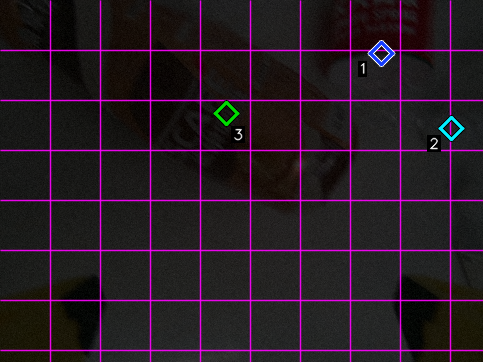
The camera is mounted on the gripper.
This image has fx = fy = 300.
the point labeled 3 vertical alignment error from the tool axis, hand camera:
up 1.9 in
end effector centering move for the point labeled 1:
right 3.0 in, up 2.6 in
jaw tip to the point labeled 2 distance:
9.3 in
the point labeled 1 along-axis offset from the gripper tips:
4.3 in
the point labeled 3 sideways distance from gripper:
left 0.3 in
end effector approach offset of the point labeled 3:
1.4 in
